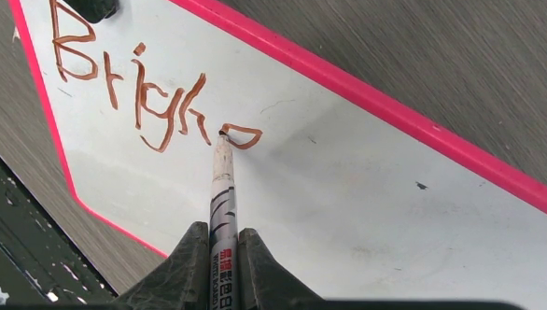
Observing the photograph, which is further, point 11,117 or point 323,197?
point 11,117

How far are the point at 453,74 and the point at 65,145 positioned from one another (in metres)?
0.310

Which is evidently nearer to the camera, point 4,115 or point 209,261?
point 209,261

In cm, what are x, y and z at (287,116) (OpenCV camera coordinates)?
(0.5, -1.4, 15.4)

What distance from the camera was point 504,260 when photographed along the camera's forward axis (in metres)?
0.163

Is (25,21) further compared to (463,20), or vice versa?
(463,20)

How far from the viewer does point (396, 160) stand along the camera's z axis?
0.148 m

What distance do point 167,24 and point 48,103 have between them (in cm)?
12.7

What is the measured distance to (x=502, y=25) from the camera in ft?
1.150

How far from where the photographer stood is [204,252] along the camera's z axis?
0.377 ft

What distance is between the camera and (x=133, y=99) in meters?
0.188

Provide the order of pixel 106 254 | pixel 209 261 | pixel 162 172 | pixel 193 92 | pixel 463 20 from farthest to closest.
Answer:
pixel 106 254
pixel 463 20
pixel 162 172
pixel 193 92
pixel 209 261

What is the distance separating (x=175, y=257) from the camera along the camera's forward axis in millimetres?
106

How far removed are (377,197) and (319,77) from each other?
0.061m

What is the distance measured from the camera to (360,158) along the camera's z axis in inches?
6.10

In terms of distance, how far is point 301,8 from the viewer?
355 mm

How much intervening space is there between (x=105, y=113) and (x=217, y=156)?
3.25 inches

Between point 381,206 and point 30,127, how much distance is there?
351 mm

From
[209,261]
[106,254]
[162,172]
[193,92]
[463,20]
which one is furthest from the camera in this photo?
[106,254]

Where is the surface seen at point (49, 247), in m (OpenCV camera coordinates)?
(-0.231, 0.095, 0.387)

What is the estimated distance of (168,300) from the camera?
3.06 inches

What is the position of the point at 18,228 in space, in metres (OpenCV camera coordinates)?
(-0.262, 0.075, 0.385)

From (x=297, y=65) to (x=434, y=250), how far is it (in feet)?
0.338
